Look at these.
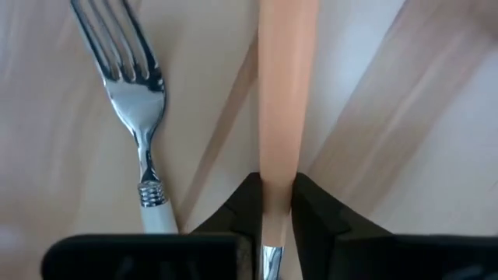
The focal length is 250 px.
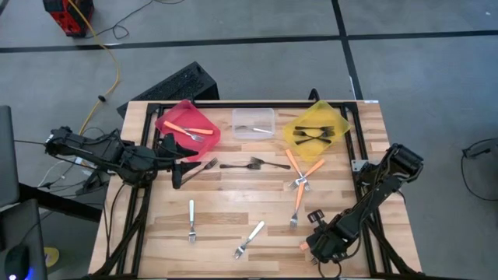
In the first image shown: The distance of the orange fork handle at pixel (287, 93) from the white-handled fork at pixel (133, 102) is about 5.2cm.
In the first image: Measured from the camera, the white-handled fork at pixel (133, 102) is 8.6cm away.
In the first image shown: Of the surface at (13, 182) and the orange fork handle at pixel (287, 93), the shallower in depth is the orange fork handle at pixel (287, 93).
